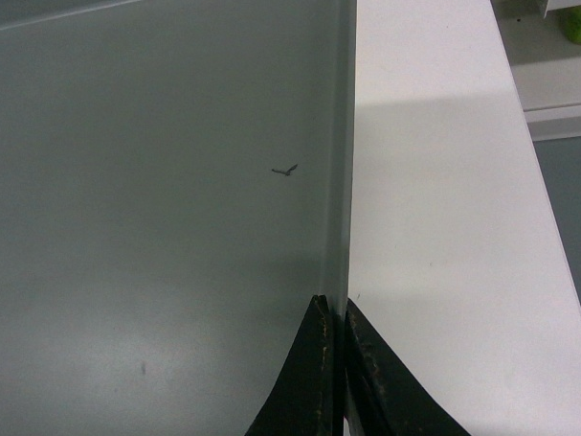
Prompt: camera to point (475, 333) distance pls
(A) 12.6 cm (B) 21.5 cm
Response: (B) 21.5 cm

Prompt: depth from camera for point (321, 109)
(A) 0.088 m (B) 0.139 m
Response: (B) 0.139 m

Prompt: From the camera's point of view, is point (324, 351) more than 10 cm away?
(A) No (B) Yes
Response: (A) No

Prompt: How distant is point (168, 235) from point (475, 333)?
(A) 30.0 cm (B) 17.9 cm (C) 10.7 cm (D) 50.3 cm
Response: (B) 17.9 cm

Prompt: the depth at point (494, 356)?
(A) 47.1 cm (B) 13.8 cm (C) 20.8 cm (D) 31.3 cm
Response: (C) 20.8 cm

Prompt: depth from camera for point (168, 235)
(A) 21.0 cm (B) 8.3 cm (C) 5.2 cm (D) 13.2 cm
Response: (D) 13.2 cm

